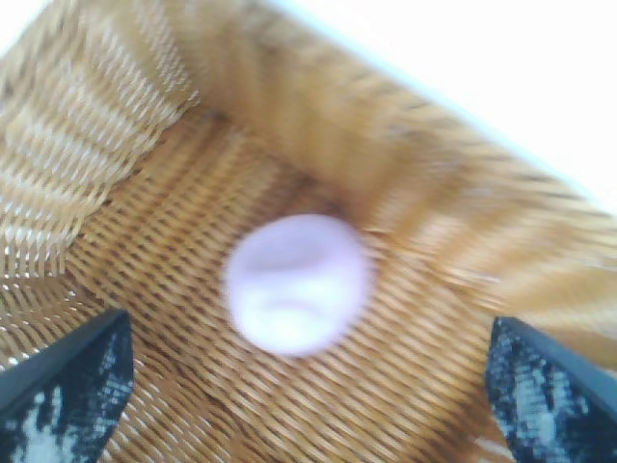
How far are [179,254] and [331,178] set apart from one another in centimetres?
8.4

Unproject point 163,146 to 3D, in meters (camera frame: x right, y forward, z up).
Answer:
(-0.077, 0.259, 0.039)

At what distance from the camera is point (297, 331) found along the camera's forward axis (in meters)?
0.221

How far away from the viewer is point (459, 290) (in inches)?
9.49

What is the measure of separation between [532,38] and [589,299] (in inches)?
5.82

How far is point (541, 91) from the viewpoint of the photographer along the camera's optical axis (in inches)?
10.39

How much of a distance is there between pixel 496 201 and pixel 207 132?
14.9 cm

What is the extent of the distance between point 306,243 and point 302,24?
9.7 centimetres

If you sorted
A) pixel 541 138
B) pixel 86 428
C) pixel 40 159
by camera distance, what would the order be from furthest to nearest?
pixel 541 138 → pixel 40 159 → pixel 86 428

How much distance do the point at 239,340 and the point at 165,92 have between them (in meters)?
0.127

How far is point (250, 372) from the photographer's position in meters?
0.234

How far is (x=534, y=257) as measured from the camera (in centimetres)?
19.9

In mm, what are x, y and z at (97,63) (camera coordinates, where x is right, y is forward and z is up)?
(-90, 210, 66)

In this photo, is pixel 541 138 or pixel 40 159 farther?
pixel 541 138

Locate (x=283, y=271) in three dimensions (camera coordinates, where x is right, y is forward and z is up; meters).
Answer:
(-0.013, 0.224, -0.023)

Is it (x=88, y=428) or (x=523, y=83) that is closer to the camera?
(x=88, y=428)

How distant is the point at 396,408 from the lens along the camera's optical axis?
23.0 centimetres

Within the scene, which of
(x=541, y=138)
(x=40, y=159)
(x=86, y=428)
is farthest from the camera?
(x=541, y=138)

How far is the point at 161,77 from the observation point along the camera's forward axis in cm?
23.9

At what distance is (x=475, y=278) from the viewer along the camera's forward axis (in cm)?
23.6

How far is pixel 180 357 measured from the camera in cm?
23.7

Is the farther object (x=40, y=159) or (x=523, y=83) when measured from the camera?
(x=523, y=83)

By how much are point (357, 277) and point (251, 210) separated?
6.4 centimetres
